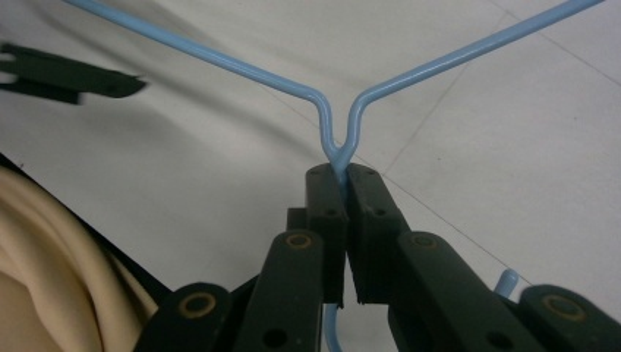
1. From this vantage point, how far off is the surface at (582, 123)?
139 millimeters
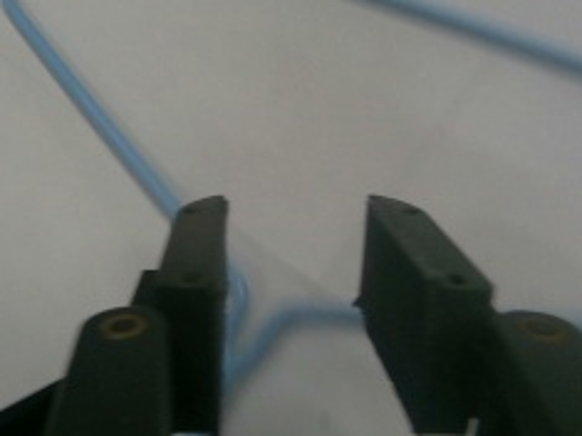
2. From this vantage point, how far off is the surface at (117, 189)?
156 millimeters
